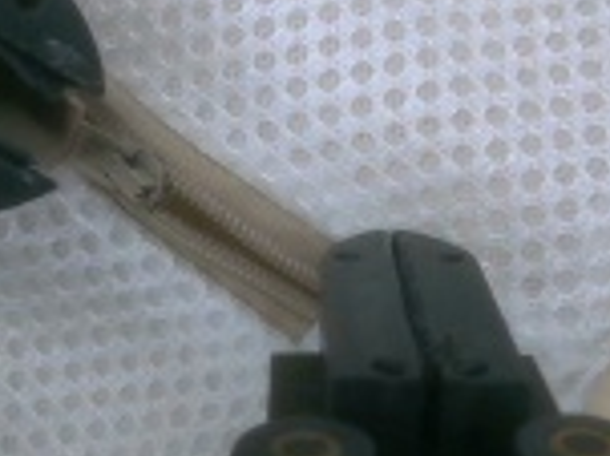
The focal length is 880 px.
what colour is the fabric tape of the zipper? tan or light brown
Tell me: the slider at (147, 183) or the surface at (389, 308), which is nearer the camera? the surface at (389, 308)
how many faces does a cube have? a cube has six faces.
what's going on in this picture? a robot's dark gripper is close to a partly open zipper lying on a pale, dotted surface, with another dark gripper at the upper left.
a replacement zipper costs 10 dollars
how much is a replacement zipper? it costs 10 dollars.
